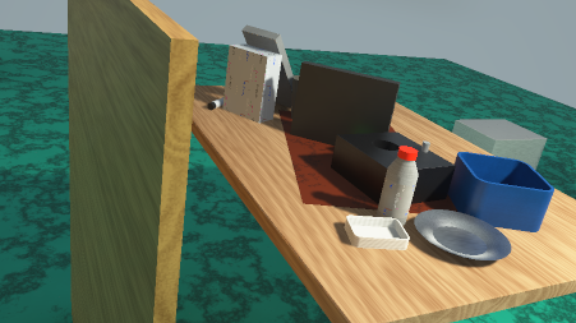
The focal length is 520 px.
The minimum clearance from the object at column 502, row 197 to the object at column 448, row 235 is 1.1 cm.
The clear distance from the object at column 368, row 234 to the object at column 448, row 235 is 2.3 cm.
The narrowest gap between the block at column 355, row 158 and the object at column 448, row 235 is 5.2 cm.
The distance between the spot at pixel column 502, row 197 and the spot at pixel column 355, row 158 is 26.3 cm.
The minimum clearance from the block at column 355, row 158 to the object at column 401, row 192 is 1.1 cm.
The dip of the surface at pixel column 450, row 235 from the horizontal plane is 0 degrees.
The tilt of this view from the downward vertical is 67 degrees.
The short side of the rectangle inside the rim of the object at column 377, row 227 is 6.0 cm.
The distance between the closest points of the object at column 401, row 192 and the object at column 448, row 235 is 1.3 cm.
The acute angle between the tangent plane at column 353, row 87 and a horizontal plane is 90 degrees.
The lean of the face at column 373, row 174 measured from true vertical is 0 degrees.
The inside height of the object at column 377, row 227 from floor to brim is 1.6 cm.
